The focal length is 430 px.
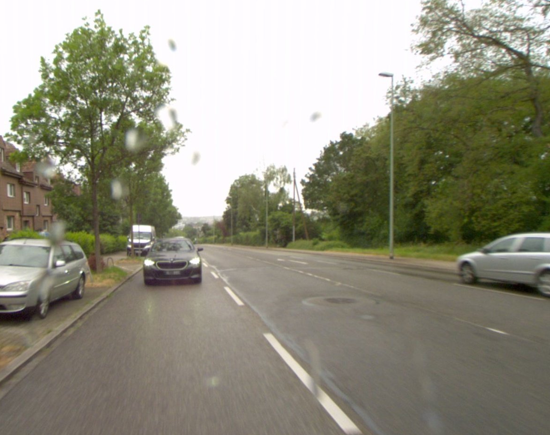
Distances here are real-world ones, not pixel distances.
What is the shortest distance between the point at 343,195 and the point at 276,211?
22082 mm

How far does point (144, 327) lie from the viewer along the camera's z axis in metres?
7.37

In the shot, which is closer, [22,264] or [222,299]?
[22,264]

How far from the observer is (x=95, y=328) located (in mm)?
7130

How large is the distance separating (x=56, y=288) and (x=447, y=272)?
1639 centimetres

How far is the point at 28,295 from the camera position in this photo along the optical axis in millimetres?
6608

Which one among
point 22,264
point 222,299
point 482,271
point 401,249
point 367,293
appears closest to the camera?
point 22,264

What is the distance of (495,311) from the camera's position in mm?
9870

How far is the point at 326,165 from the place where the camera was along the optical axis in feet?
184

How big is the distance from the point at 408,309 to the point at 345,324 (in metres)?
2.42

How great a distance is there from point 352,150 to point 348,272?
127 ft

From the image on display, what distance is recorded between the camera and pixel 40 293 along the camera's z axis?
6883 millimetres

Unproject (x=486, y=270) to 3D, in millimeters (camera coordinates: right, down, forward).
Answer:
(5400, 1461, 13017)

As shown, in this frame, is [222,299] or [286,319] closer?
[286,319]

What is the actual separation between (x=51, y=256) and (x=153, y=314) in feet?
8.16

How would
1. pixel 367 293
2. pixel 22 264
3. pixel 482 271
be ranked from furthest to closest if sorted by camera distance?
1. pixel 482 271
2. pixel 367 293
3. pixel 22 264

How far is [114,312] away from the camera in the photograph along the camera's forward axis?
28.7 ft

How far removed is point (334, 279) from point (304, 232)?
46.0m

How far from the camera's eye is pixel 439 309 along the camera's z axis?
9947mm

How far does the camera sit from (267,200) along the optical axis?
227 feet

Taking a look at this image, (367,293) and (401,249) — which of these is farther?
(401,249)

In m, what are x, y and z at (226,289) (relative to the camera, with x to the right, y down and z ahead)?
(-1.63, 2.23, 13.20)

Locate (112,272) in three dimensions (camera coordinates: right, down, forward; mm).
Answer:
(-6233, 2098, 15170)
